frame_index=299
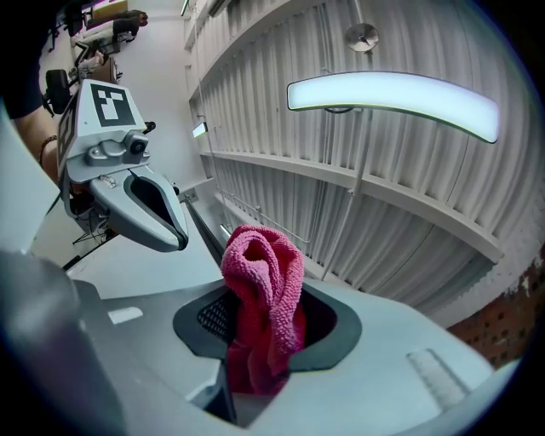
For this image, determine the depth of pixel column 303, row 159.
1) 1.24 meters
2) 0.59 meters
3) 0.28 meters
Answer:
1
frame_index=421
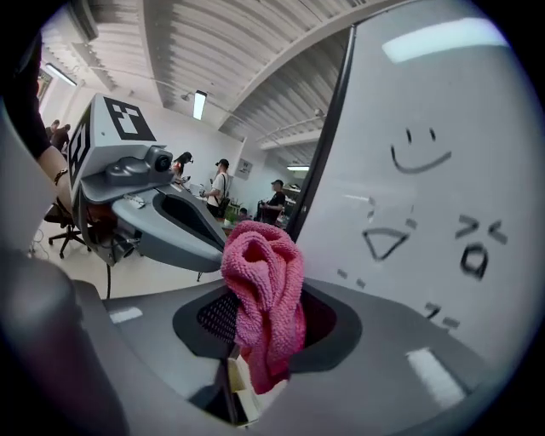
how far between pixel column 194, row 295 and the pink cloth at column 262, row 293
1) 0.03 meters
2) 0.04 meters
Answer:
2
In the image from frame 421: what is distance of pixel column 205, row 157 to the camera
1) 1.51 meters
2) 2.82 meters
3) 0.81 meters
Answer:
2
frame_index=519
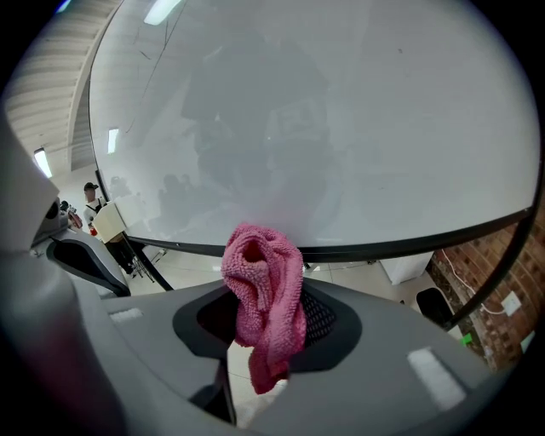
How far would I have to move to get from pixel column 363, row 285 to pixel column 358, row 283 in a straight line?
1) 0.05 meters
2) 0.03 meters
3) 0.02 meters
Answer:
2
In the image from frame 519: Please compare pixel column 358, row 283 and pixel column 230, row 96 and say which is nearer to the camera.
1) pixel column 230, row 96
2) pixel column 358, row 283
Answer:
1
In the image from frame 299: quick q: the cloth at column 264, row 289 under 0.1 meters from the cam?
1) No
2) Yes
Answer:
2
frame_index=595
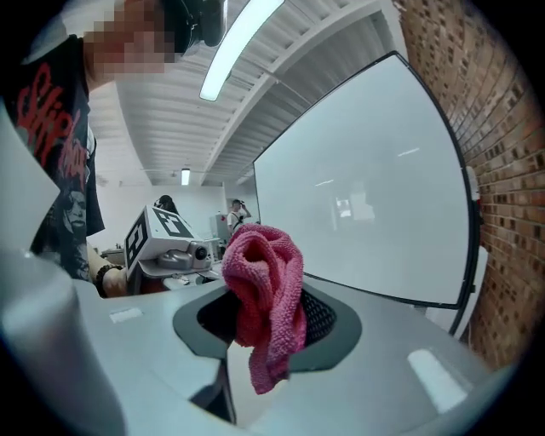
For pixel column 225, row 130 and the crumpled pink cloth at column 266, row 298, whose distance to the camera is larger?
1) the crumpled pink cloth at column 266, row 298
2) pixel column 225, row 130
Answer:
2
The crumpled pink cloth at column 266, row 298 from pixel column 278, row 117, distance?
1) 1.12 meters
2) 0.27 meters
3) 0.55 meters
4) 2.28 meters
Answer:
4
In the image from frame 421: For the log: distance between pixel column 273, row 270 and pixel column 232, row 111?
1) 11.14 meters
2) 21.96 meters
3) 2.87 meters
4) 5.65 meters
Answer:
3
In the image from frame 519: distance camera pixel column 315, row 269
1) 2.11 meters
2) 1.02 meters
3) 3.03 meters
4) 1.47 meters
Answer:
2
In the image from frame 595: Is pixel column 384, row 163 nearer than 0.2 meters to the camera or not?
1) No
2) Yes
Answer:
1
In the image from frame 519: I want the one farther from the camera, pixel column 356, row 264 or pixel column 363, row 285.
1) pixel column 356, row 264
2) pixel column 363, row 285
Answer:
1
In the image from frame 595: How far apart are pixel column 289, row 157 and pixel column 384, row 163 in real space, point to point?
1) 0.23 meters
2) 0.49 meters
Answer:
2
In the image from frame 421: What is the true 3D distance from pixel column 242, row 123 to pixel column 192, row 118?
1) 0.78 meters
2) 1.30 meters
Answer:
2
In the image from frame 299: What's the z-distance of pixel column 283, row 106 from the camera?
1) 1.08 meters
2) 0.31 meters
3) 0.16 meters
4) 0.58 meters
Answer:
1
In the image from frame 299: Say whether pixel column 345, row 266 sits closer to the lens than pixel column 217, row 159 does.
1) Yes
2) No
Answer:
1
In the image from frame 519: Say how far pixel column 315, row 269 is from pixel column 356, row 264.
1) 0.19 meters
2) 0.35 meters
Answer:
2
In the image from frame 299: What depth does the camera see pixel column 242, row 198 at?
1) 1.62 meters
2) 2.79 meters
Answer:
2
